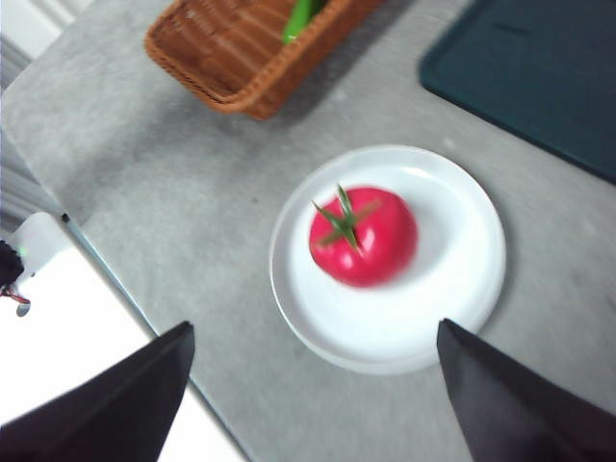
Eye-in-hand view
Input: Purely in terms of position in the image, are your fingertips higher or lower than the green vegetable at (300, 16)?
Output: lower
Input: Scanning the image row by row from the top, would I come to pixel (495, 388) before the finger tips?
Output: nope
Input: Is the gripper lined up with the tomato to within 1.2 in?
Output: nope
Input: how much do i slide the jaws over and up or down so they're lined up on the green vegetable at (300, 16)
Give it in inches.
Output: 0.6 in to the left and 4.5 in up
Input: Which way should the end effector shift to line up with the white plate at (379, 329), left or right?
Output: right
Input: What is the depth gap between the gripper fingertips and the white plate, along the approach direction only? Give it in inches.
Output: approximately 7.0 in
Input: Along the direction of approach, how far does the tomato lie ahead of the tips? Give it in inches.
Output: approximately 6.8 in
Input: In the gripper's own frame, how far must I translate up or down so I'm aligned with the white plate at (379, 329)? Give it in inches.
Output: 4.7 in down
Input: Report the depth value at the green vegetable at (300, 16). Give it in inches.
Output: approximately 17.2 in
